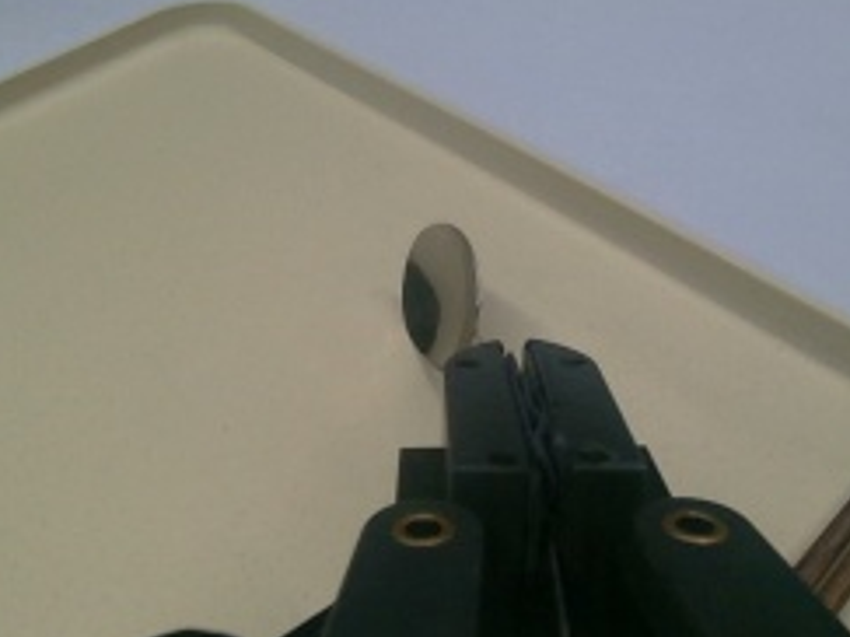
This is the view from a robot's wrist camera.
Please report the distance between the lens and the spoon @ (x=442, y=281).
About 0.191 m.

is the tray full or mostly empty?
the part of the tray in view is mostly empty.

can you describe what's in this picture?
a black robot gripper is over a beige tray with a shiny metal spoon at its fingertips, and part of something brown shows at the right edge.

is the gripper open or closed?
closed, or very nearly

